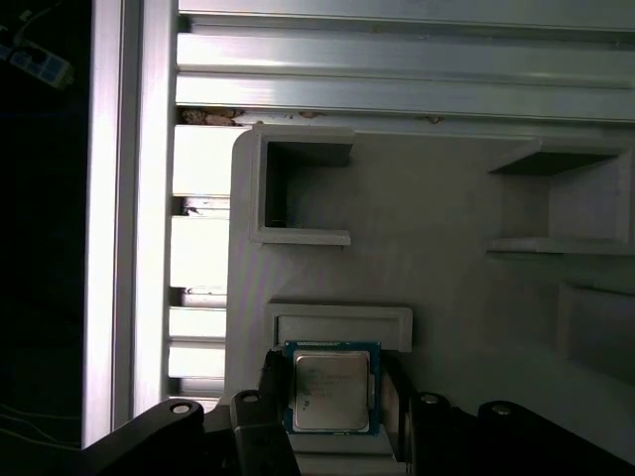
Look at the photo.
Is the surface at (408, 275) in excess of 30 centimetres from the lens? Answer yes or no. no
Tell me if the surface at (69, 335) is nearer to the camera than 200 centimetres. Answer yes or no. yes
Range to the surface at (351, 42)? Report lengths in centimeters. 17.2 centimetres
